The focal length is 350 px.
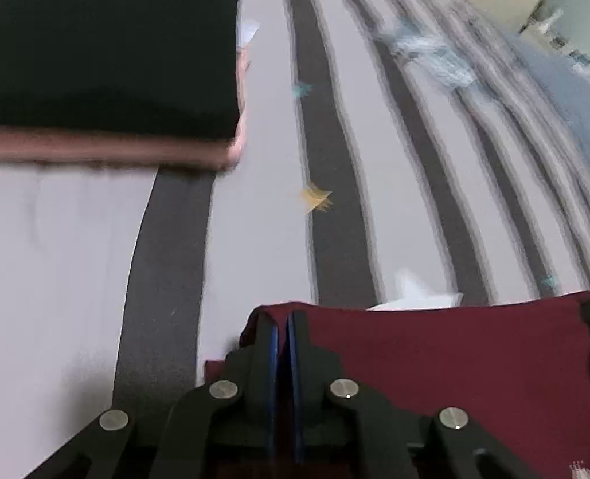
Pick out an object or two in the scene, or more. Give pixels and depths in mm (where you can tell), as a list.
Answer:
- soft dark-red knit garment (464, 364)
- folded black garment (61, 62): 176 mm
- folded pink garment (61, 148): 188 mm

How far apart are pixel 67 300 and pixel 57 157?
0.326ft

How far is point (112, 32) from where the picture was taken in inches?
8.05

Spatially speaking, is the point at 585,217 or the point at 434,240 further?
the point at 585,217

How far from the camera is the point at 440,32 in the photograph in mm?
527

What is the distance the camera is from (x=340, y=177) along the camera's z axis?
0.270m

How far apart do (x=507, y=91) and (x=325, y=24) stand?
1.120 feet

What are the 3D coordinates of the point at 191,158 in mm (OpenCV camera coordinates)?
(-68, -54, 223)

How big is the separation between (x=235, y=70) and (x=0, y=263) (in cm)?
20.3

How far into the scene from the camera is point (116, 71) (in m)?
0.187

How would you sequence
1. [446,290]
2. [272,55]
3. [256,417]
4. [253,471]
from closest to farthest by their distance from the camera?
[256,417] < [253,471] < [446,290] < [272,55]

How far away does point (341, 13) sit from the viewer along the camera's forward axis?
1.430ft

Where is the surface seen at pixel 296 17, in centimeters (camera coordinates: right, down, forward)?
(0.4, -28.6, 39.0)

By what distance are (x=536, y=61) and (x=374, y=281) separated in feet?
3.085

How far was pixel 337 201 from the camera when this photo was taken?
0.257 meters

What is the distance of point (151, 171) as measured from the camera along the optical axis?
225 mm

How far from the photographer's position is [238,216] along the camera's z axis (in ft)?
0.749

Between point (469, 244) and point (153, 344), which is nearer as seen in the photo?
point (153, 344)
